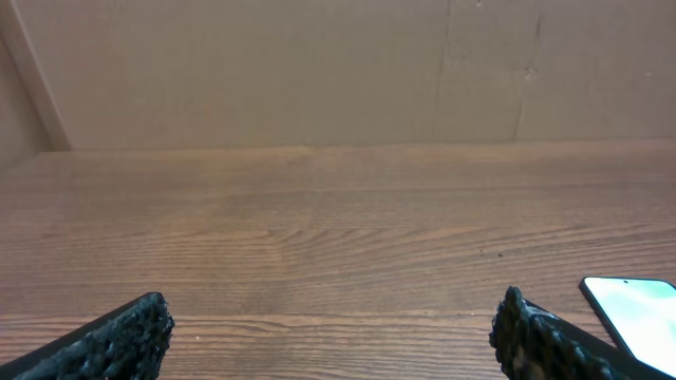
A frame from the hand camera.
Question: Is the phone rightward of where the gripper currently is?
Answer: Yes.

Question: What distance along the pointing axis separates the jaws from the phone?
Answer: Approximately 15.1 centimeters.

